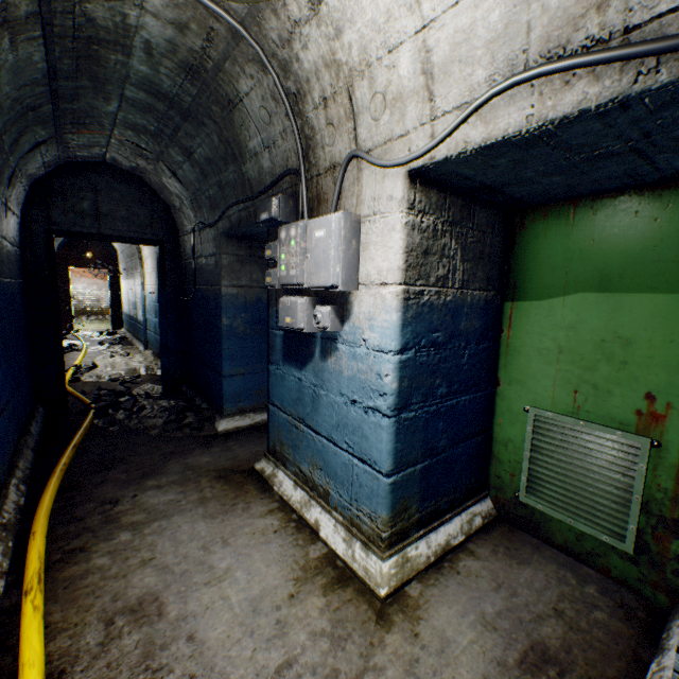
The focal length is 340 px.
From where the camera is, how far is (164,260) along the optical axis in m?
4.68

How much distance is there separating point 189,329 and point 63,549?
10.3ft

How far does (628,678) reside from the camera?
142cm

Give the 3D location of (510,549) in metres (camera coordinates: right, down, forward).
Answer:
(1.07, 1.31, 2.12)

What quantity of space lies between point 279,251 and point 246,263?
1.68m

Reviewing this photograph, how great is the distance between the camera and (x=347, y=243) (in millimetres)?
1781

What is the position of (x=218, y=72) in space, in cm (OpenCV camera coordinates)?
(-78, -172, 218)

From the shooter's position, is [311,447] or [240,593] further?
[311,447]

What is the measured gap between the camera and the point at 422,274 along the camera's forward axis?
1.75 m

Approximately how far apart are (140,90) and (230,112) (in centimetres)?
82

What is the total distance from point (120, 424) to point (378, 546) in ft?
10.7

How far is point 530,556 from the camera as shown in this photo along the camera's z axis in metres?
2.07

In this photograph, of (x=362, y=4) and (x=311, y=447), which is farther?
(x=311, y=447)

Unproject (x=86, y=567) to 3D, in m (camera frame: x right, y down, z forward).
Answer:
(-1.41, 1.27, 1.89)

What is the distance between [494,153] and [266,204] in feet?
4.85

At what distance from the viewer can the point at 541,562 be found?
6.63 ft

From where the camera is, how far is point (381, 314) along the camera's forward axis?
1.74 metres

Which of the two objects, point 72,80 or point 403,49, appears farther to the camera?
point 72,80

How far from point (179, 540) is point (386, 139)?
257cm

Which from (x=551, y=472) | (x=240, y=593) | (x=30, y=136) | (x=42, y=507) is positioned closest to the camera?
(x=240, y=593)

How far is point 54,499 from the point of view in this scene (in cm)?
244

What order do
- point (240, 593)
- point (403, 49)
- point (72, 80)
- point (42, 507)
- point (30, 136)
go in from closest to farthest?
point (403, 49)
point (240, 593)
point (42, 507)
point (72, 80)
point (30, 136)

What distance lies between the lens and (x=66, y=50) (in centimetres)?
211
